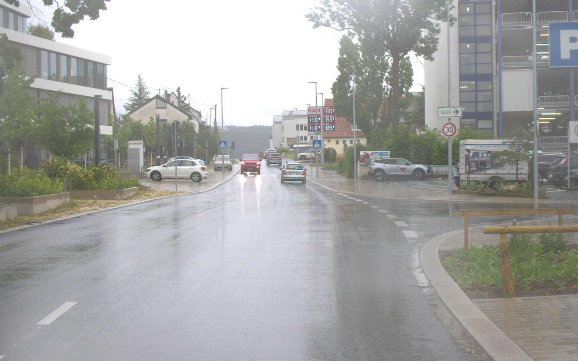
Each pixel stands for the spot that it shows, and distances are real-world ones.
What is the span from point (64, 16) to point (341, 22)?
171ft

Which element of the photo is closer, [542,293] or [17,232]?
[542,293]

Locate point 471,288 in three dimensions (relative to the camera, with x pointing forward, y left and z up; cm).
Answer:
(1223, -219, -132)

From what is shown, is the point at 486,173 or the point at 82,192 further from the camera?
the point at 486,173

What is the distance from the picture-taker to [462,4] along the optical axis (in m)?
74.1

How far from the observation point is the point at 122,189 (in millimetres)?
39145

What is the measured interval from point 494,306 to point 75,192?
85.2ft

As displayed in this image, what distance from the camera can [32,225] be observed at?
76.7 feet

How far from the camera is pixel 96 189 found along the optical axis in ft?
128

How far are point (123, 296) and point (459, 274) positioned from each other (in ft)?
15.3

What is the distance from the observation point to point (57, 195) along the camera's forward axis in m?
32.3

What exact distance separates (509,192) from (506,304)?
29435 millimetres

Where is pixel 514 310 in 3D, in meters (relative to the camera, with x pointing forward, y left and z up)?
(10.92, -2.41, -1.41)

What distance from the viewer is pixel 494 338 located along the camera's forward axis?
8.95 meters

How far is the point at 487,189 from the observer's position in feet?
135

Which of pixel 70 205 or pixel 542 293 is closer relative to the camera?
pixel 542 293

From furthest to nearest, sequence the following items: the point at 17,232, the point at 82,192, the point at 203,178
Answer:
the point at 203,178 > the point at 82,192 > the point at 17,232

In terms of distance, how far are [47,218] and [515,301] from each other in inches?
685

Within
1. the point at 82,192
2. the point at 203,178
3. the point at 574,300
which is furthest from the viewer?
the point at 203,178

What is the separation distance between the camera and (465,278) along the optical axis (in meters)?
12.9

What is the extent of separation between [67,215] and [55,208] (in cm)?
259

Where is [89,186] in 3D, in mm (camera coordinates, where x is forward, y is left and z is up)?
(38888, 7444, -349)

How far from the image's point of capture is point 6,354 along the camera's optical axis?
8026 mm
